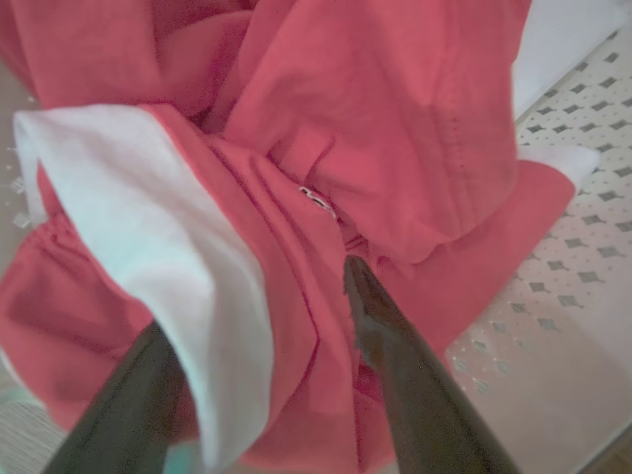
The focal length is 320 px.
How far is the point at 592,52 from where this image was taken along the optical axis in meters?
0.173

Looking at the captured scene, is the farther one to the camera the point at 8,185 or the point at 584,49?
the point at 8,185

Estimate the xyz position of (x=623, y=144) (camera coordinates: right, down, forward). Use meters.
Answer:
(0.140, -0.042, 0.150)

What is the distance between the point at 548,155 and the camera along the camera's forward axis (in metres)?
0.169

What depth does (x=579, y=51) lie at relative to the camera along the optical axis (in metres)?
0.174

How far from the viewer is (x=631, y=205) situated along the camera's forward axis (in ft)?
0.443

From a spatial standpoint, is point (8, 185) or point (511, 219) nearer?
point (511, 219)

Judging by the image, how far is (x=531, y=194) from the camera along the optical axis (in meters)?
0.154

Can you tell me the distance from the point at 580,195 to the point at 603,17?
0.310 feet

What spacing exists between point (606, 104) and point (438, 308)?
0.134 m

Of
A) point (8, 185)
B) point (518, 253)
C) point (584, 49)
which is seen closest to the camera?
point (518, 253)

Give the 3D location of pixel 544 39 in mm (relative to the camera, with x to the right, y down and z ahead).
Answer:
(122, -106, 173)

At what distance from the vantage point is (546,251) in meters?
0.155

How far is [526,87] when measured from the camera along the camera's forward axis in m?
0.184

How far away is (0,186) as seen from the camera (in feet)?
0.705

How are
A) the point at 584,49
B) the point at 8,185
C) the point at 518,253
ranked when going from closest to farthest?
the point at 518,253
the point at 584,49
the point at 8,185

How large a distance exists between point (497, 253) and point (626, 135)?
0.080m

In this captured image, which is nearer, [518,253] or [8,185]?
[518,253]

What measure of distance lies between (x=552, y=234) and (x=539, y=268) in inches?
0.70

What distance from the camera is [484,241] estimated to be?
154 millimetres

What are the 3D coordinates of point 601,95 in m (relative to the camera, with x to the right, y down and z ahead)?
(0.146, -0.073, 0.167)
